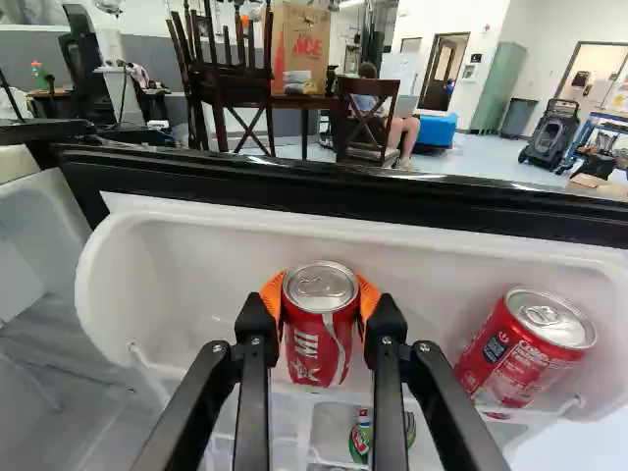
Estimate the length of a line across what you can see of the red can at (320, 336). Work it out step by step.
True size ≈ 10.2 cm
Edges: (320, 261), (320, 386)
Size in pixels = 386 − 261 = 125 px
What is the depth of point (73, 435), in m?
0.343
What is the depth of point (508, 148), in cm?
467.2
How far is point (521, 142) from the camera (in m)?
5.295
